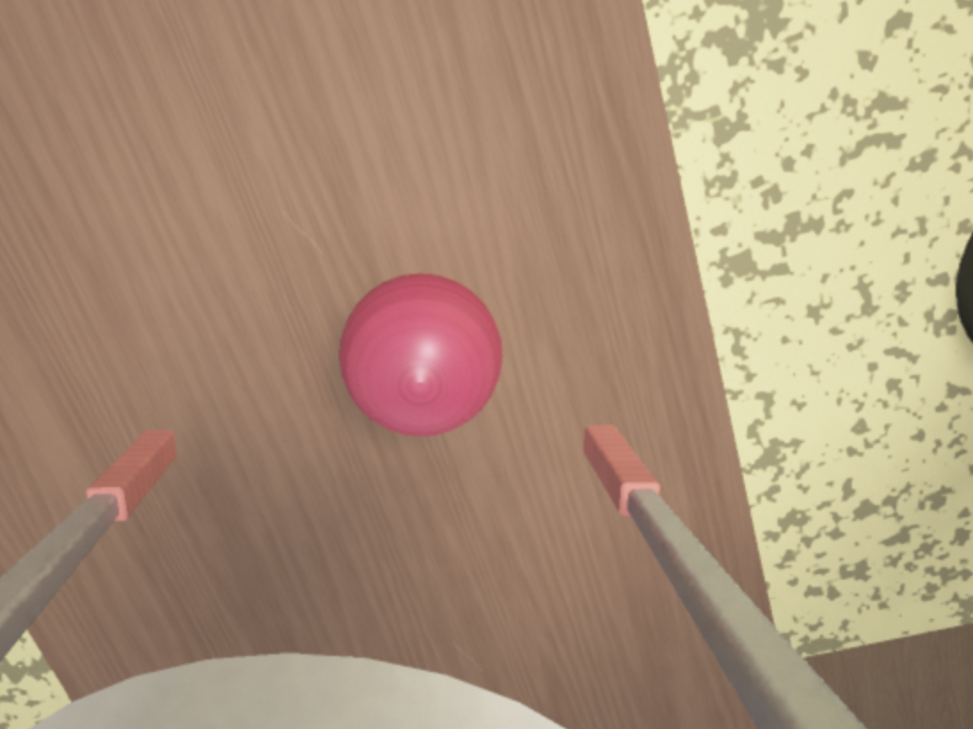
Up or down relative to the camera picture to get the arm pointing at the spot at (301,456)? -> down
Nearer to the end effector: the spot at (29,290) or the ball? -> ball
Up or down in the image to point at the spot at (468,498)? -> down
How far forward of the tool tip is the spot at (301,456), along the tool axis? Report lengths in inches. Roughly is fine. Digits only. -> 3
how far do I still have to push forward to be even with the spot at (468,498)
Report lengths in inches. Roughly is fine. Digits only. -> 3
